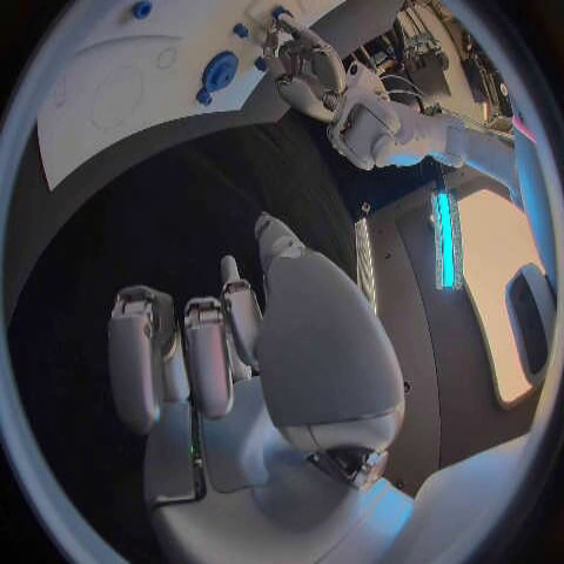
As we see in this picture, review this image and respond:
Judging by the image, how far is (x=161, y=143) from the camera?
0.633 feet

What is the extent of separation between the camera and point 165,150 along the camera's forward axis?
0.213 m

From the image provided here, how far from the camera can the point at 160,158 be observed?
0.207 meters

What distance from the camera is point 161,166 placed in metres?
0.209
